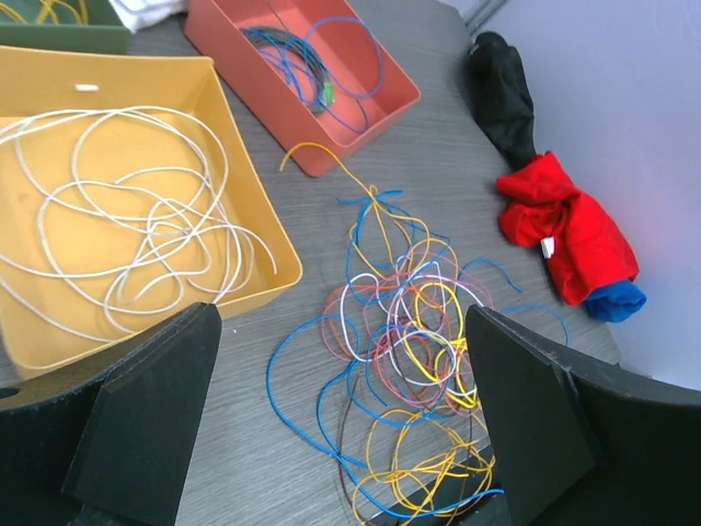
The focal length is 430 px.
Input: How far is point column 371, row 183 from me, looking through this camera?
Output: 49.2 cm
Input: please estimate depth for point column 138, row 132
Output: 35.3 cm
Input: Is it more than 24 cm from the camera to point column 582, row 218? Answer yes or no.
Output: yes
